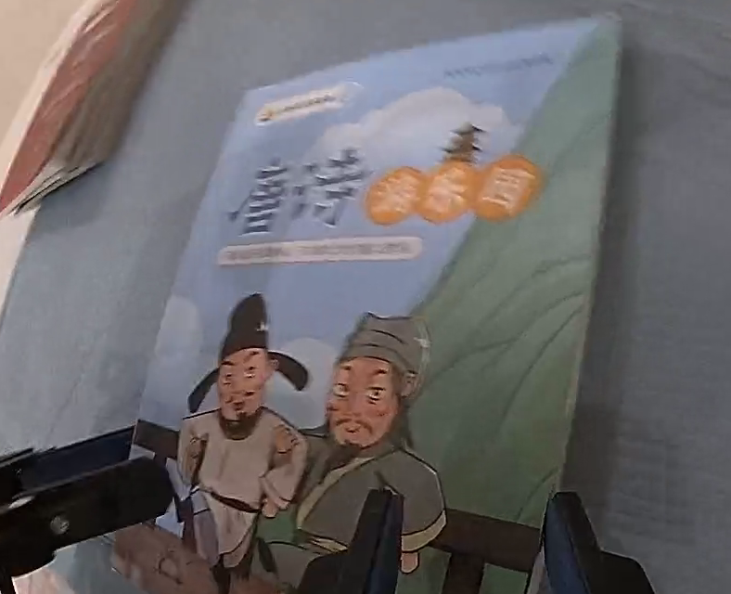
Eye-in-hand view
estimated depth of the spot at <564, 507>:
0.099m
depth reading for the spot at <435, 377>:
0.148m
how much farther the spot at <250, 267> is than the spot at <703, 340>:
0.093m
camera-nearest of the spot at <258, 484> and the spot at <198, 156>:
The spot at <258, 484>
